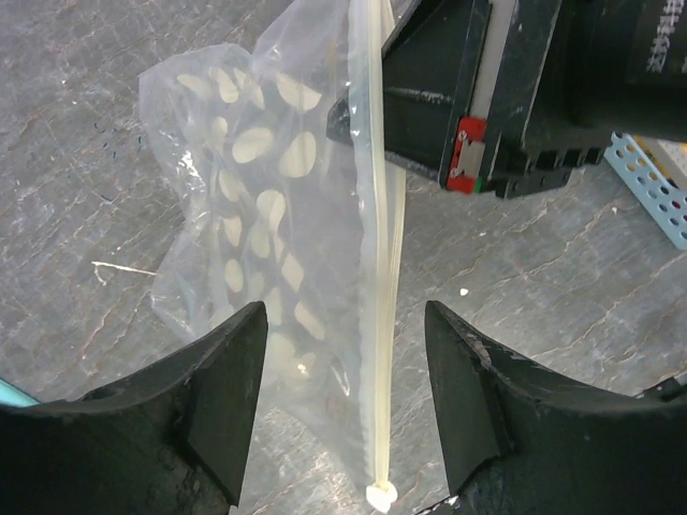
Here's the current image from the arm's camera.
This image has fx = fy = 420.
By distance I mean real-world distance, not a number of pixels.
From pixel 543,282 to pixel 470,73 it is 31.2 cm.
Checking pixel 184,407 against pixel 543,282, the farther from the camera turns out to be pixel 543,282.
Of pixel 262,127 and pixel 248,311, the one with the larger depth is pixel 262,127.
